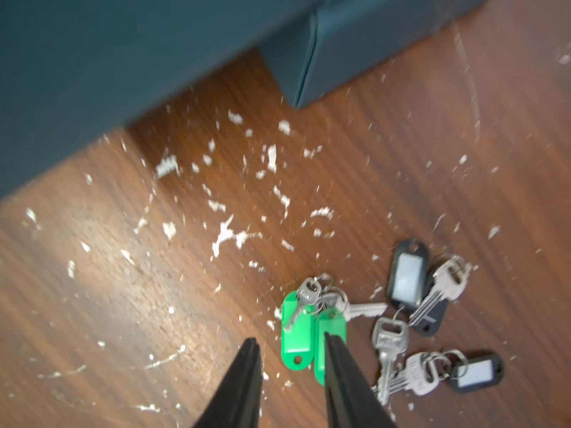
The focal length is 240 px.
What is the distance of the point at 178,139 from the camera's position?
0.552ft

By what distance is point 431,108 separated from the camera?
207 millimetres

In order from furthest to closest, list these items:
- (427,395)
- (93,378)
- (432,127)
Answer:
1. (432,127)
2. (427,395)
3. (93,378)

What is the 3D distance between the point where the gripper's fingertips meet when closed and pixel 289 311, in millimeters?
70

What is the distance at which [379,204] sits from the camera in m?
0.19

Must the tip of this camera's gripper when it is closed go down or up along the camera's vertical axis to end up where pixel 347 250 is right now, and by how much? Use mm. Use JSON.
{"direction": "up", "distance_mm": 25}

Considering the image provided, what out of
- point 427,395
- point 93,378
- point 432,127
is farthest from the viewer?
point 432,127

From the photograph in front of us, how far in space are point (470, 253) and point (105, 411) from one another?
28.0 cm

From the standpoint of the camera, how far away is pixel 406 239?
7.37 inches

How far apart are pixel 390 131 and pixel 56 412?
287 mm

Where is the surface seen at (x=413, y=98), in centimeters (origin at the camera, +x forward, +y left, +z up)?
(20.4, -10.7, 9.1)

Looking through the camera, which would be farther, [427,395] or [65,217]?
[427,395]

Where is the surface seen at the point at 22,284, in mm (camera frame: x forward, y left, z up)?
(143, 162, -41)

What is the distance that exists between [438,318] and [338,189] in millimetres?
118

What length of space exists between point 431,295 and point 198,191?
0.613 feet

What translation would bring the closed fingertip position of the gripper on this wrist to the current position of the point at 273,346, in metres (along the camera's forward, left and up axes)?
(0.069, 0.011, -0.033)

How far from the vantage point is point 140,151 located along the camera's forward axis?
163mm

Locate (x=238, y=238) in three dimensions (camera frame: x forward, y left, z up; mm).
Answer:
(168, 33, -16)

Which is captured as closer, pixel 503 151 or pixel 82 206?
pixel 82 206

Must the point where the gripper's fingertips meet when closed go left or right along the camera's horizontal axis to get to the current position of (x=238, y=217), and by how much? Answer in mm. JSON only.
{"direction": "left", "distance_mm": 36}

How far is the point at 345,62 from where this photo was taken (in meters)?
0.15

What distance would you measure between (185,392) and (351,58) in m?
0.23

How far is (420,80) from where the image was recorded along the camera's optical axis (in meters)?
0.21

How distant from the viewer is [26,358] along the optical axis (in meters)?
0.14

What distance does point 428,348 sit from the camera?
184 millimetres

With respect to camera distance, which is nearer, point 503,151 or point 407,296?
point 407,296

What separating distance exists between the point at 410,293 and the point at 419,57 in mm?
183
